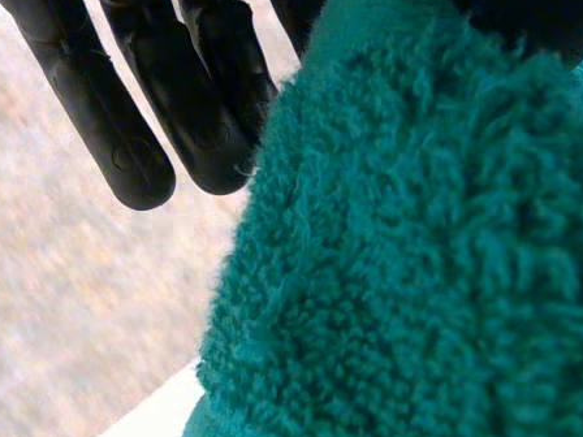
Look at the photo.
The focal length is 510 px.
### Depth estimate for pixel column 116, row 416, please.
67.1 cm

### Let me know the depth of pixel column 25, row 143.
59.5 cm

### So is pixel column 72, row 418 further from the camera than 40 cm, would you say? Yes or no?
yes

